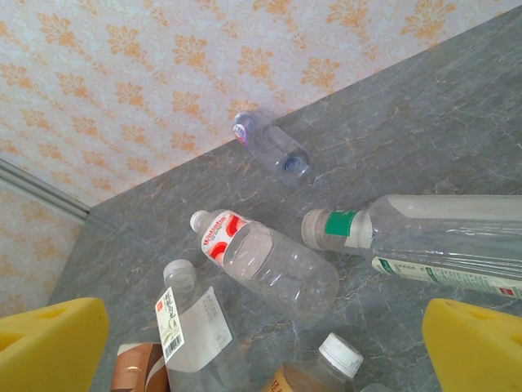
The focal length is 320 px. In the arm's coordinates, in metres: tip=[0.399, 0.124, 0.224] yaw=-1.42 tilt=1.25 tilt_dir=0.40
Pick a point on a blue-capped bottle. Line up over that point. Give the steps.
Blue-capped bottle: at (269, 144)
Spot straight below the gripper: below the picture
Offset right in the picture ≈ -0.096 m
Offset up in the picture ≈ 0.280 m
Picture right, in the arm's axes = (cos(yaw), sin(yaw)) = (cos(-1.42), sin(-1.42)) = (0.150, -0.989)
Picture up, in the arm's axes = (-sin(yaw), cos(yaw)) = (0.989, 0.150)
Move = offset right · picture right + offset up · picture up = -0.096 · (0.150, -0.989) + 0.280 · (0.989, 0.150) = (0.263, 0.137) m
Target = tip + move = (0.399, 0.124) + (0.263, 0.137) = (0.662, 0.261) m
Distance to move = √(0.263² + 0.137²) = 0.297 m
Lined up before moving (within 0.02 m)? 0.297 ≥ 0.02, so no
